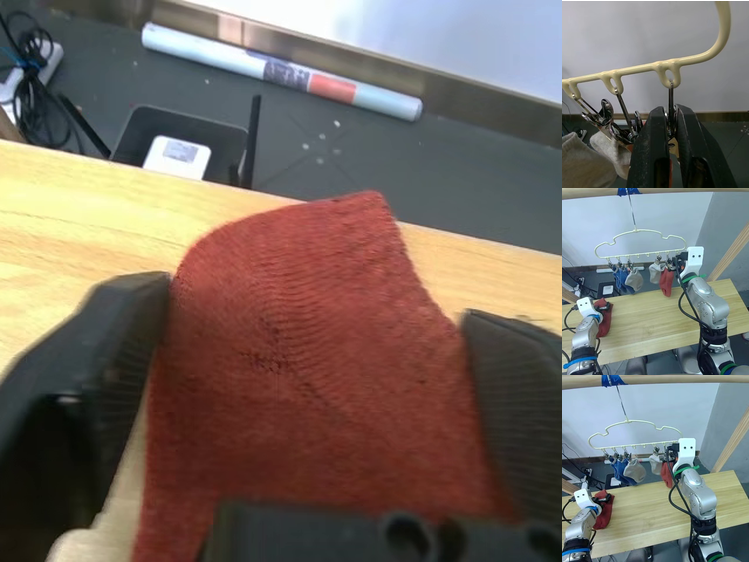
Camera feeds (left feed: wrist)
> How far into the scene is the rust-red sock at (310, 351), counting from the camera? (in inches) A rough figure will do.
4 in.
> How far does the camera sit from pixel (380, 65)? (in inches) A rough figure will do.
35 in.
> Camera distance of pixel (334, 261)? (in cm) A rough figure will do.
11 cm.
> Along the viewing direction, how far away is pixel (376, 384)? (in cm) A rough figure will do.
10 cm.
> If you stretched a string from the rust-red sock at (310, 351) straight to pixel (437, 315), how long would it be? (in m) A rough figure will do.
0.03 m.
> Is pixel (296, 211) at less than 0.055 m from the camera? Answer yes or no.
No.
